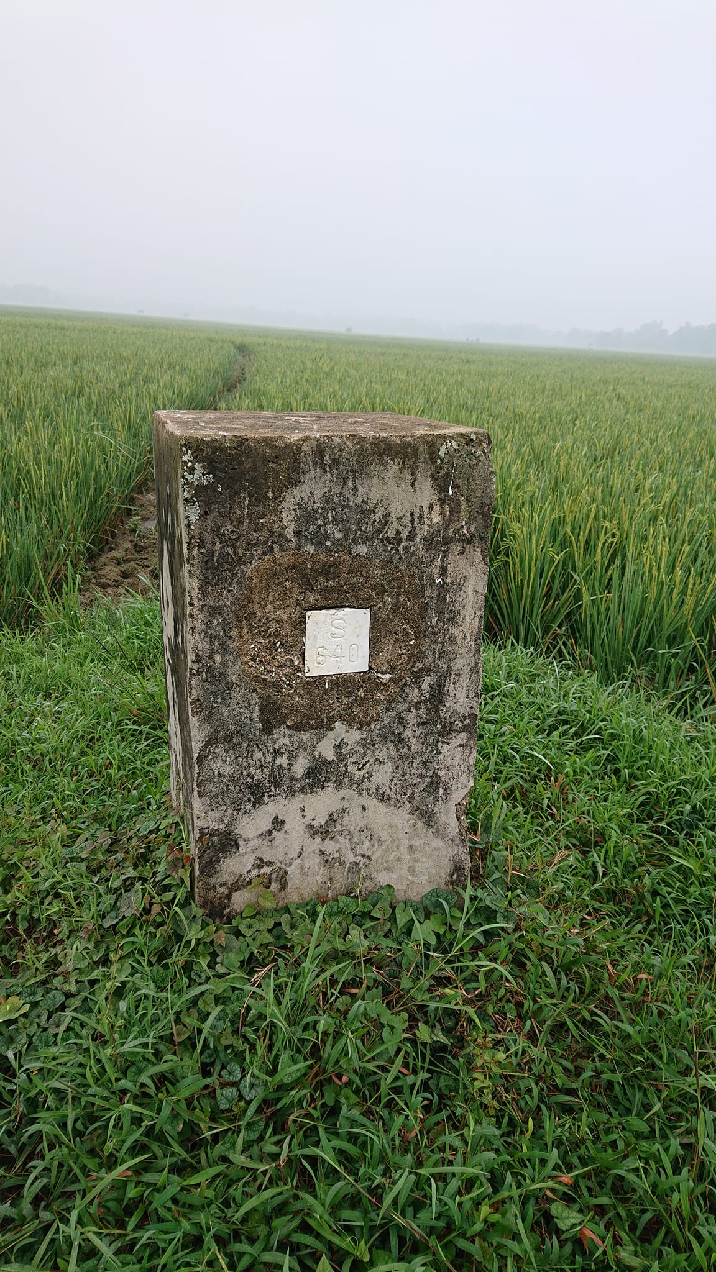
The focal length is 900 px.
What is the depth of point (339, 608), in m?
1.329
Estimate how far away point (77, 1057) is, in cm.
122.8
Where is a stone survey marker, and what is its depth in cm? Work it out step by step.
Location: (322, 648)
Edge pixels: (319, 415), (326, 895)
Size in pixels = √((326 - 319)² + (895 - 415)²) = 480 px
Actual size ≈ 72.0 cm
Depth = focal length · actual size / size in pixels = 900 · 72.0 / 480 = 135.0 cm
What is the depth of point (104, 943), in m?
1.401
